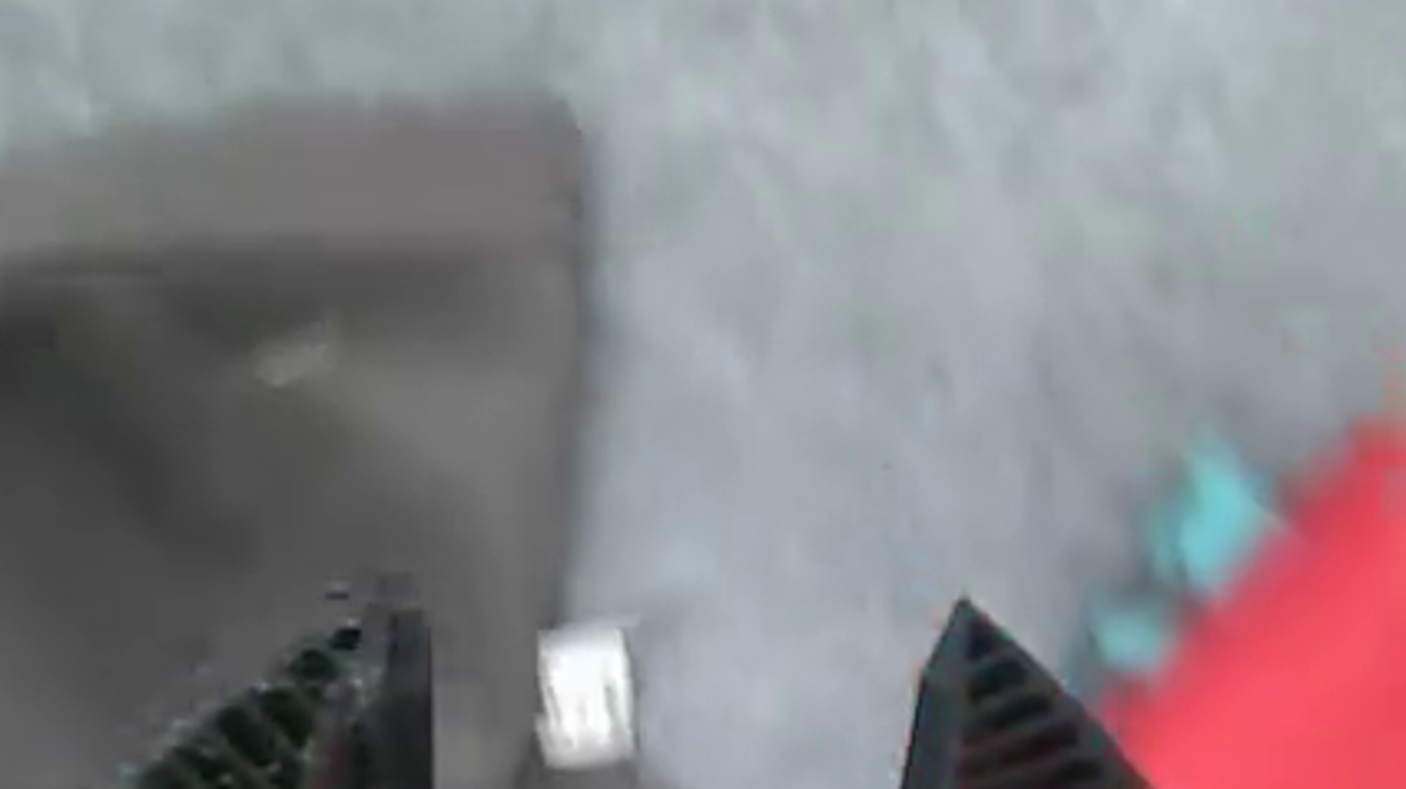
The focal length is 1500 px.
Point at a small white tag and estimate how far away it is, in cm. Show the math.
Location: (585, 691)
Opposite edges: (580, 626), (589, 771)
Apparent size = sqrt((589 - 580)**2 + (771 - 626)**2) = 145 px
Real size ~ 2.1 cm
Distance = focal length * real size / apparent size = 1500 * 2.1 / 145 = 21.7 cm
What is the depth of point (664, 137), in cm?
19.1
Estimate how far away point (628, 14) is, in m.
0.19
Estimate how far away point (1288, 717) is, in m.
0.17
